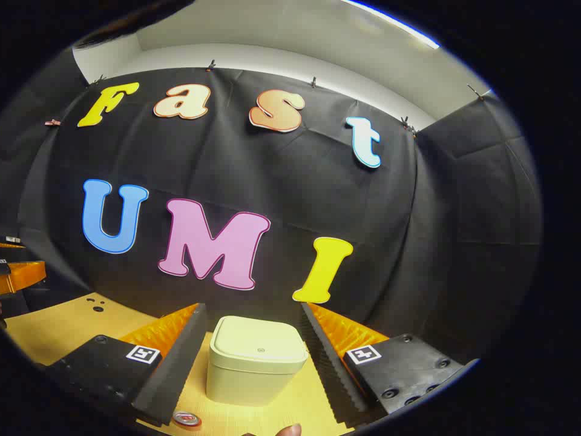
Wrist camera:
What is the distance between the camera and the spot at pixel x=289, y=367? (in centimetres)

26.1 cm.

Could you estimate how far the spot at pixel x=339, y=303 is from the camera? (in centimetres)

71.6 cm.

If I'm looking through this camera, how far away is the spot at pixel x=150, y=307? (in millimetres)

570 mm.

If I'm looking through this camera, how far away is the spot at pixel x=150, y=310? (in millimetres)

574 mm.

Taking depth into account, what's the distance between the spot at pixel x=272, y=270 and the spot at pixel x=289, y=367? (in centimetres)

40.4 cm.

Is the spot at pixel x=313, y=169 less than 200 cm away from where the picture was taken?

Yep.

